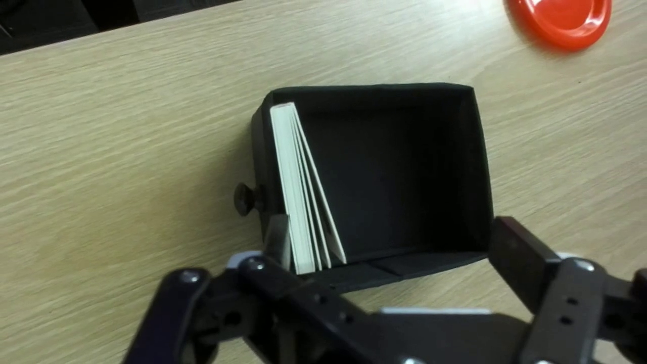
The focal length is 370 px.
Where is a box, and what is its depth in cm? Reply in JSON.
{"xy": [394, 134], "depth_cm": 33.0}
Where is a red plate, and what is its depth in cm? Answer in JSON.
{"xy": [567, 23], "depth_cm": 40.2}
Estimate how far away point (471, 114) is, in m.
0.287
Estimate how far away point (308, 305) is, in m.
0.089
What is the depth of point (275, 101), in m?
0.242
